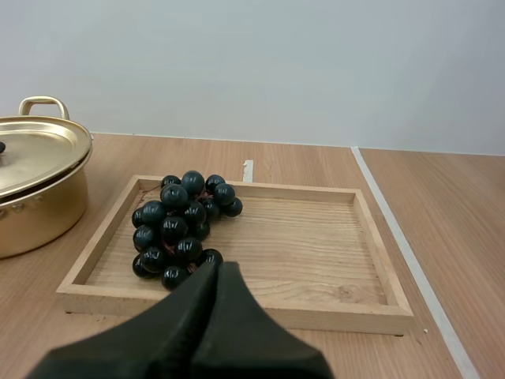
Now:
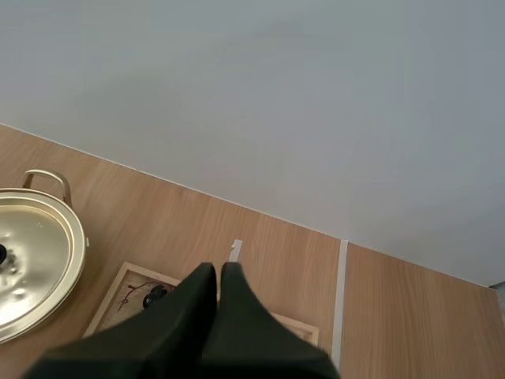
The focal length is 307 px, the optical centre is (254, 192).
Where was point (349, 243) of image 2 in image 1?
[360, 148]
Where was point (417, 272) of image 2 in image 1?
[437, 156]
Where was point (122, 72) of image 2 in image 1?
[109, 0]
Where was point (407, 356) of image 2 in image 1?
[466, 208]
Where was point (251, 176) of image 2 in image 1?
[244, 91]
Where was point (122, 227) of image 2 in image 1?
[127, 168]
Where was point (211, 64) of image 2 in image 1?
out of view
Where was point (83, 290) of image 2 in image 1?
[91, 212]
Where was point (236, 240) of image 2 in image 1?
[246, 160]
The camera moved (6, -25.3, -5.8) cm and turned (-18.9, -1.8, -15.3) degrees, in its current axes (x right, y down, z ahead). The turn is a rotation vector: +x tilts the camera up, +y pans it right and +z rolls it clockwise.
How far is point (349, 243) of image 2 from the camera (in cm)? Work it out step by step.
Match in image 1: (360, 148)
Lens distortion: small
With the camera's turn undone = (360, 148) rotated by (18.9, 1.8, 15.3) degrees = (405, 71)
Parallax in y = 71 - 243 = -172 px
Pixels from centre = 71 - 192 = -121 px
Depth = (focal length * move down - pixels from centre * move ahead) / parallax = (307 * (-25.3) - (-121) * (-5.8)) / (-172) = (-7767.1 - 701.8) / (-172) = -8468.9 / (-172) = 49.2 cm
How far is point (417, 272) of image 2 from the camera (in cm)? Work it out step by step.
Match in image 1: (437, 156)
Lens distortion: small
With the camera's turn undone = (437, 156) rotated by (18.9, 1.8, 15.3) degrees = (481, 103)
Parallax in y = 103 - 272 = -169 px
Pixels from centre = 103 - 192 = -89 px
Depth = (focal length * move down - pixels from centre * move ahead) / parallax = (307 * (-25.3) - (-89) * (-5.8)) / (-169) = (-7767.1 - 516.2) / (-169) = -8283.3 / (-169) = 49.0 cm
